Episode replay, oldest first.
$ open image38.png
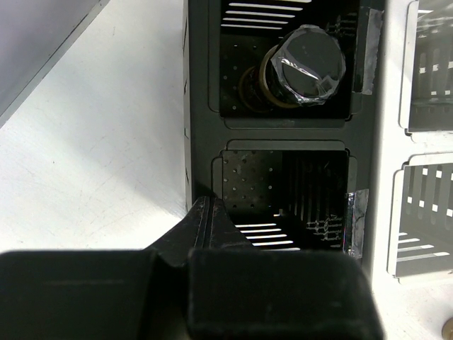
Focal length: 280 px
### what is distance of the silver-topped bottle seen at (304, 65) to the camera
About 14.5 centimetres

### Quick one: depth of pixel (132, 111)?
About 26.2 centimetres

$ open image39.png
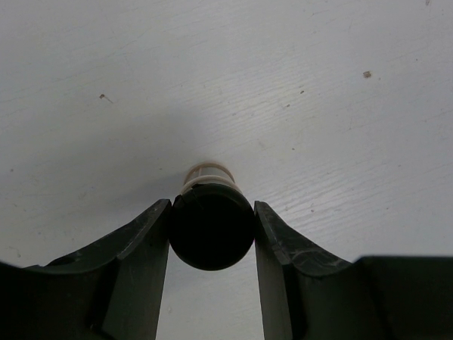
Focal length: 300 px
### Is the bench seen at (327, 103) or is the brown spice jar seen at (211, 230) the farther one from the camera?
The bench

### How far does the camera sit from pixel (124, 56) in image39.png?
About 21.9 centimetres

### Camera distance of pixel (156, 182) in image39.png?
About 23.3 centimetres

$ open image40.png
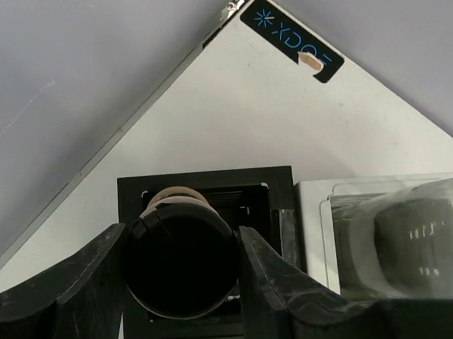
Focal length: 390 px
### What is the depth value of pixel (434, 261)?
About 14.9 centimetres

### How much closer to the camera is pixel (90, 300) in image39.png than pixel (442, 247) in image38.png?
15.4 centimetres

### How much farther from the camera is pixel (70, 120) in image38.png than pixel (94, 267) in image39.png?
19.0 centimetres

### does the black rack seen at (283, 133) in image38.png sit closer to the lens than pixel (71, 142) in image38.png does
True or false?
True

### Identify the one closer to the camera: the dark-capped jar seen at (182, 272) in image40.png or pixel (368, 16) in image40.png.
The dark-capped jar seen at (182, 272) in image40.png

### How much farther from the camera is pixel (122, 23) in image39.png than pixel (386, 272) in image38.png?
3.9 centimetres

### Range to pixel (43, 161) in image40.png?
About 33.8 centimetres

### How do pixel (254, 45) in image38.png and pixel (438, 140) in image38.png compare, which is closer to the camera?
Pixel (438, 140) in image38.png

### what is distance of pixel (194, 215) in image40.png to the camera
About 13.3 centimetres

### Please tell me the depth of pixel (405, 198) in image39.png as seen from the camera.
About 25.6 centimetres

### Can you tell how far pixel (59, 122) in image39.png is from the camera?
About 22.0 centimetres

